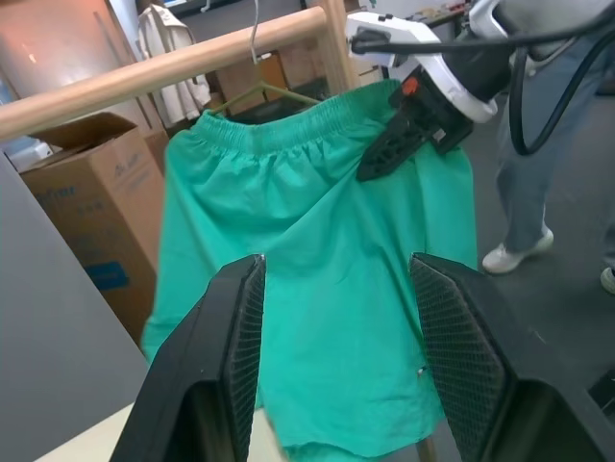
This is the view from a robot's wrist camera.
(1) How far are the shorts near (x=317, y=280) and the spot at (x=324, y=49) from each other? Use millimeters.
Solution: 267
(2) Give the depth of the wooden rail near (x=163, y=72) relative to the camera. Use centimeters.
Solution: 36.3
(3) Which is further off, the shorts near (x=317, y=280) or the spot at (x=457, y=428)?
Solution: shorts near (x=317, y=280)
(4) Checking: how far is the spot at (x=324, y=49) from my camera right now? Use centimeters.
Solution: 43.0
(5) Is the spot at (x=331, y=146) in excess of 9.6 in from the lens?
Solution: yes
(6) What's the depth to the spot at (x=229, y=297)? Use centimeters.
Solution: 7.6
